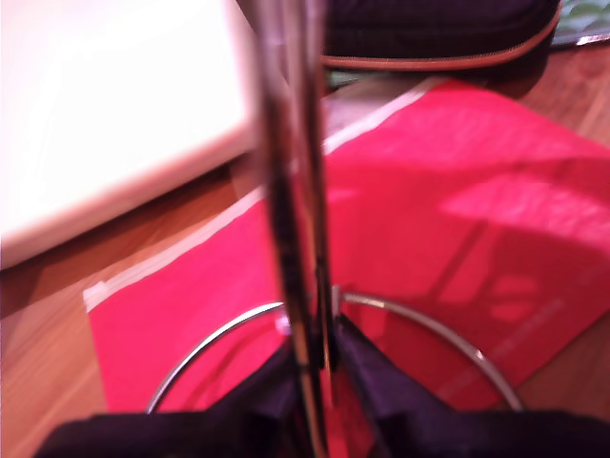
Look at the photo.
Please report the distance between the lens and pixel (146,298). 9.1 in
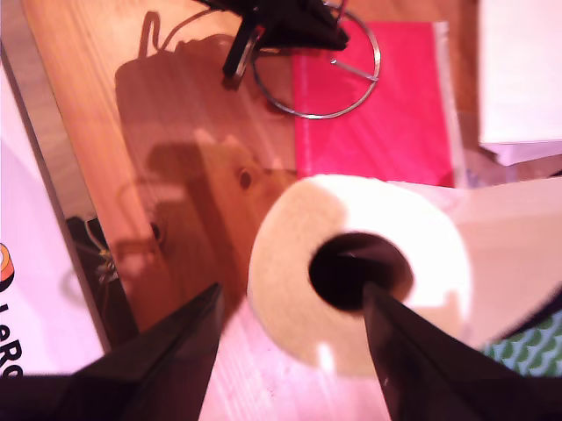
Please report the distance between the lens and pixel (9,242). 14.0 in
